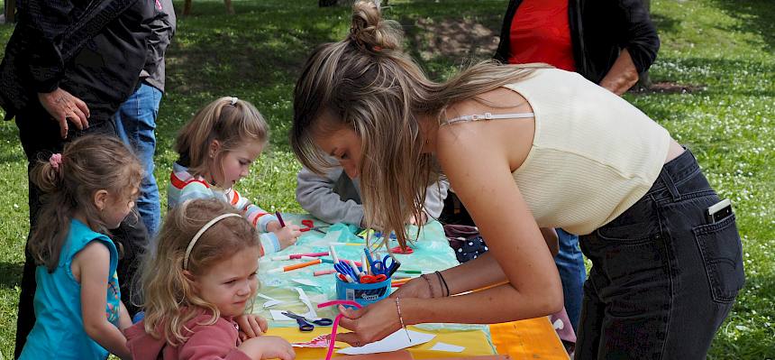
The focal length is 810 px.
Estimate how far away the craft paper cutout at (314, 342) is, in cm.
221.5
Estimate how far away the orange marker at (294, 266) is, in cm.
288.3
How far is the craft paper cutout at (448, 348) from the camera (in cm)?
222.0
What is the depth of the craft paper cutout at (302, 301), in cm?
246.1
